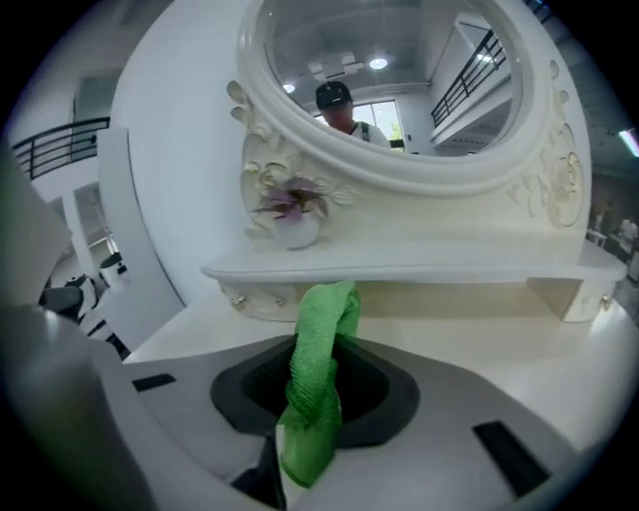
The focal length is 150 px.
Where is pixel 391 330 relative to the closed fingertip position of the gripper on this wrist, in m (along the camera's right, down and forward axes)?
(0.091, 0.032, 0.050)

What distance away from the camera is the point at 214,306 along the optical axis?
0.866 feet

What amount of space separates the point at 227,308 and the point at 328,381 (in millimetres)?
249

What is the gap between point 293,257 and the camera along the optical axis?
0.177m

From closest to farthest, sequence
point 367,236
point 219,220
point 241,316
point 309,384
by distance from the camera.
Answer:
point 309,384 → point 367,236 → point 241,316 → point 219,220

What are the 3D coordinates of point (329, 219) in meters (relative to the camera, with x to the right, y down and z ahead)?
(0.016, -0.062, 0.231)

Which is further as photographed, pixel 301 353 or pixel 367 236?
pixel 367 236

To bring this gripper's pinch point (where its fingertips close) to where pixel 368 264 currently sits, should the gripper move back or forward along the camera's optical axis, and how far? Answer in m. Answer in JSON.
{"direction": "forward", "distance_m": 0.023}

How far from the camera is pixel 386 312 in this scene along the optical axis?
0.183 meters

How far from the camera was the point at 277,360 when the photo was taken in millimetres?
71

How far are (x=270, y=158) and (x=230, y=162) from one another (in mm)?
152

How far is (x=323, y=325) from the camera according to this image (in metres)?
0.093

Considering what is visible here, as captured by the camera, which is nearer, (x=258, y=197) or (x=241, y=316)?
(x=241, y=316)

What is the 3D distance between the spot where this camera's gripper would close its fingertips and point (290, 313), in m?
0.093

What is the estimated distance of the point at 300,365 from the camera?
7.9cm

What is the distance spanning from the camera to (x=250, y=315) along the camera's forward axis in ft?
0.707

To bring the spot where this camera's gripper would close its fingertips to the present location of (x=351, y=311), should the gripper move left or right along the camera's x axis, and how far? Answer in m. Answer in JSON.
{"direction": "right", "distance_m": 0.032}

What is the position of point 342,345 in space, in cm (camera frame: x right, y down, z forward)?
(1.4, 5.4, 8.4)

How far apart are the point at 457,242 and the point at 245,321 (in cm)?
31.3

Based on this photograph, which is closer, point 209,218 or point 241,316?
point 241,316

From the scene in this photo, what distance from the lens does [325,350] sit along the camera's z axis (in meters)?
0.085

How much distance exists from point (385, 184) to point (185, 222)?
652 millimetres

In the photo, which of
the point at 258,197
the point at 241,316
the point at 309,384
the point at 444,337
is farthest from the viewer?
the point at 258,197

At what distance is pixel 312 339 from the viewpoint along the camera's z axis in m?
0.088

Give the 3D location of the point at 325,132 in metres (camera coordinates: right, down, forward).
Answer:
(0.008, -0.167, 0.164)

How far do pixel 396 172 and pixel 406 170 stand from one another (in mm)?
13

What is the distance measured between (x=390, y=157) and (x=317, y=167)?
102 millimetres
